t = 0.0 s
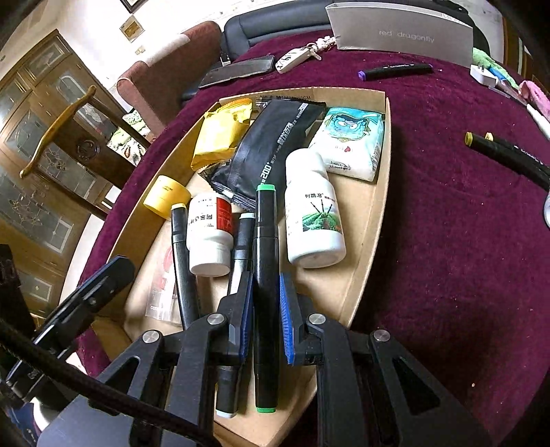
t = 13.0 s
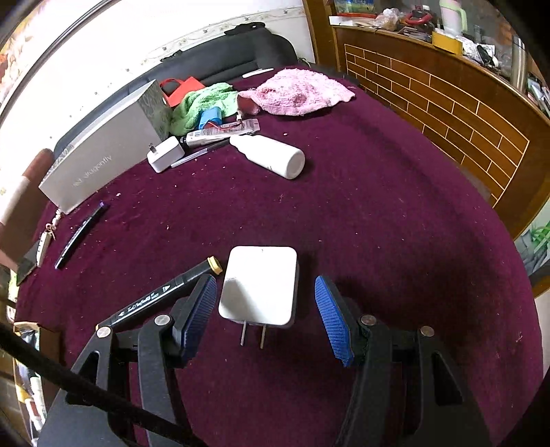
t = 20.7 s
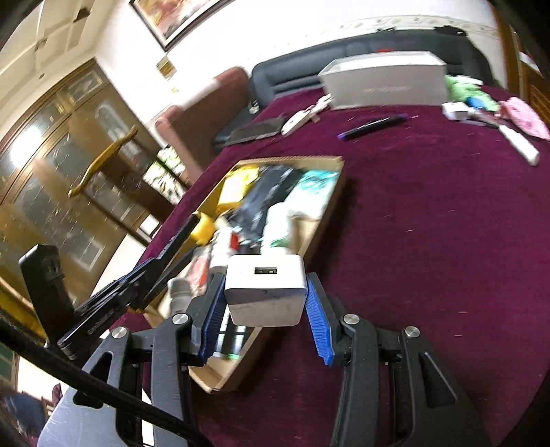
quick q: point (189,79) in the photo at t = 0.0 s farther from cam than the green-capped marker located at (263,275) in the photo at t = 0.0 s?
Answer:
Yes
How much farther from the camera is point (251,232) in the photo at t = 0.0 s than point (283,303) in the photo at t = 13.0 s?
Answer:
29 mm
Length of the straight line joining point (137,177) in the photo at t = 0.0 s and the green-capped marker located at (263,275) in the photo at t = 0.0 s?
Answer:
Roughly 284 mm
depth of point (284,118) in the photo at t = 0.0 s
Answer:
Roughly 163 mm
